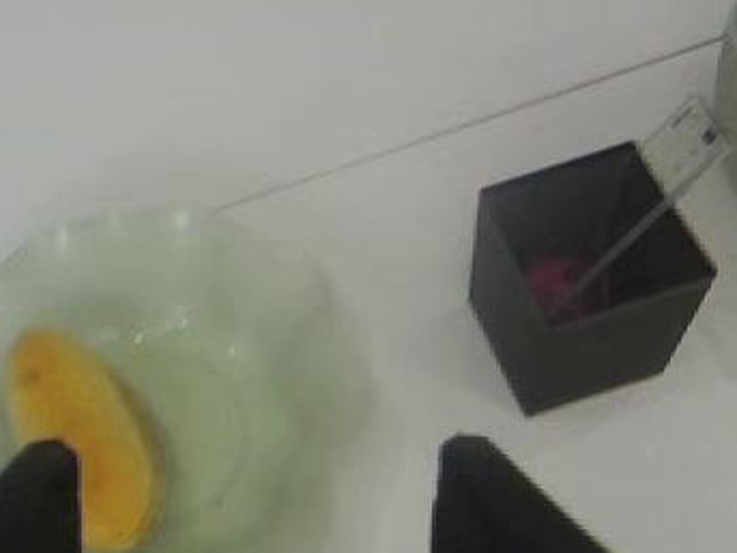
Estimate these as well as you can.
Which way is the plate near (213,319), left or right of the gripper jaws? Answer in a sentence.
With the gripper as reference, the plate near (213,319) sits to the left.

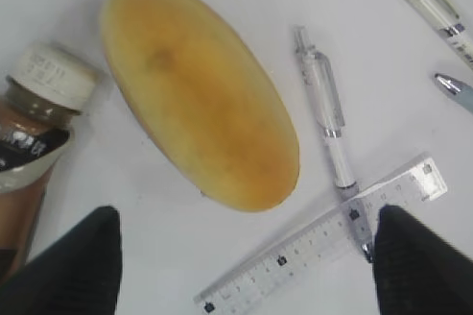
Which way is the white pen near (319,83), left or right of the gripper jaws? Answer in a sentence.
With the gripper as reference, the white pen near (319,83) sits to the right.

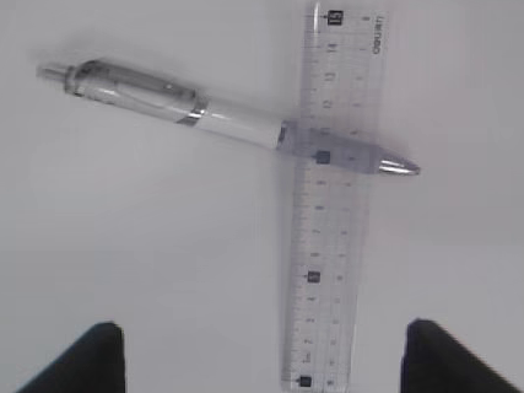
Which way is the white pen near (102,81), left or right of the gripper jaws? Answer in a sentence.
With the gripper as reference, the white pen near (102,81) sits to the left.

